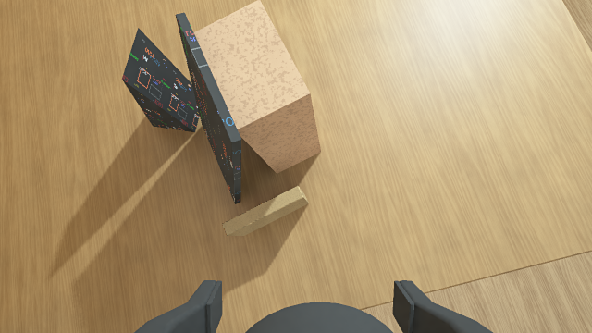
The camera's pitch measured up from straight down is 15°.
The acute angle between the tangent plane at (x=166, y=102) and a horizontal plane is 90°.
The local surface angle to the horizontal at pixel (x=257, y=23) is 0°.
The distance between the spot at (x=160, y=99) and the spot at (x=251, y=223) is 177 mm.
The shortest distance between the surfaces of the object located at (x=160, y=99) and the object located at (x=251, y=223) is 151 mm.
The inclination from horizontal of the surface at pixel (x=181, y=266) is 0°.
